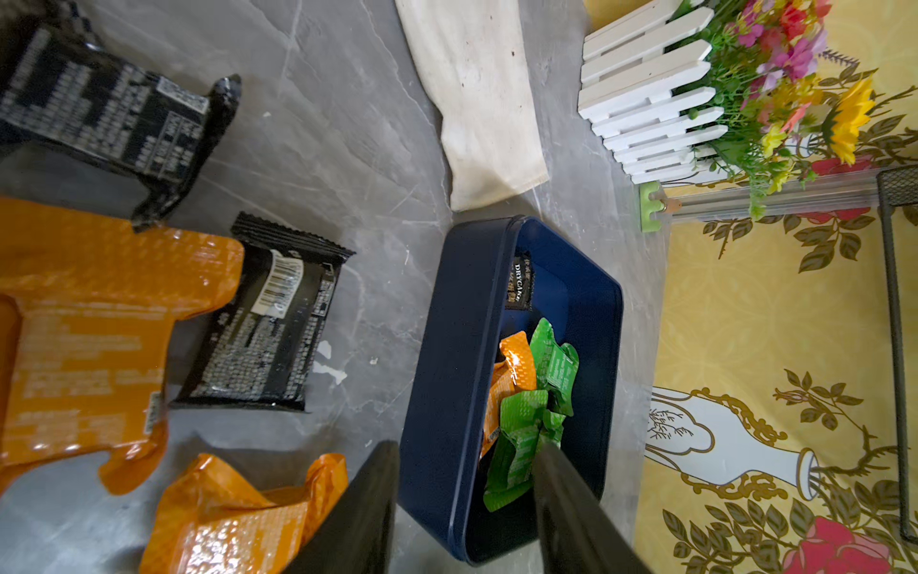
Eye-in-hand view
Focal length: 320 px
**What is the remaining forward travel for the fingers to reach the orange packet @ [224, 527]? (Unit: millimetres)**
about 8 millimetres

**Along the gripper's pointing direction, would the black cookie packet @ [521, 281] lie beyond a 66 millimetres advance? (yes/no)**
yes

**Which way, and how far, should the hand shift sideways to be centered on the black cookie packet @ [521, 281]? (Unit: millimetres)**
48 millimetres right

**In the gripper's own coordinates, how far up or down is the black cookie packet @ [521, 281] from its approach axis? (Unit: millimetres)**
28 millimetres down

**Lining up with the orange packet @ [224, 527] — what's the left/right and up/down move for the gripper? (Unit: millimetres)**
93 millimetres left, 50 millimetres down

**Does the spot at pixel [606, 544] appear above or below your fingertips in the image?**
below

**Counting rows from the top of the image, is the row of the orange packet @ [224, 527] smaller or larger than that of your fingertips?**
larger

